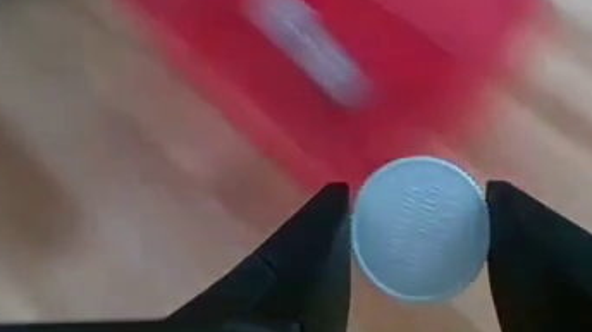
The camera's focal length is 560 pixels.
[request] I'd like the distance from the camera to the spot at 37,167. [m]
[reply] Approximately 0.296 m.
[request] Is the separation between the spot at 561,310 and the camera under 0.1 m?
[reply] Yes
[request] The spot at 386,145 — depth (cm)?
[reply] It's about 27.2 cm away.
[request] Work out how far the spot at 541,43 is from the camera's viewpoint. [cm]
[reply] Maybe 28.7 cm.
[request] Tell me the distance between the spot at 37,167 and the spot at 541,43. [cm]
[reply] I'd say 27.0 cm.
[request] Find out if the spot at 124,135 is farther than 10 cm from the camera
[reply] Yes
